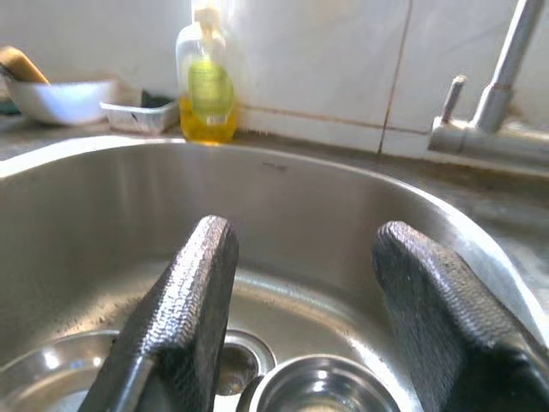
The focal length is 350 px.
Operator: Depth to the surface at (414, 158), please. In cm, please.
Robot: Depth: 41.9 cm.
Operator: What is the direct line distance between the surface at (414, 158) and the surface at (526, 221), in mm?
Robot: roughly 145 mm
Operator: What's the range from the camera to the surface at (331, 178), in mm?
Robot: 395 mm or so.
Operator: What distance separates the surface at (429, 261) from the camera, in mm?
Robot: That's 75 mm.
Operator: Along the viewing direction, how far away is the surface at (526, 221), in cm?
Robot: 30.2 cm from the camera.
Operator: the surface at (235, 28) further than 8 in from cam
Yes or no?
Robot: Yes.
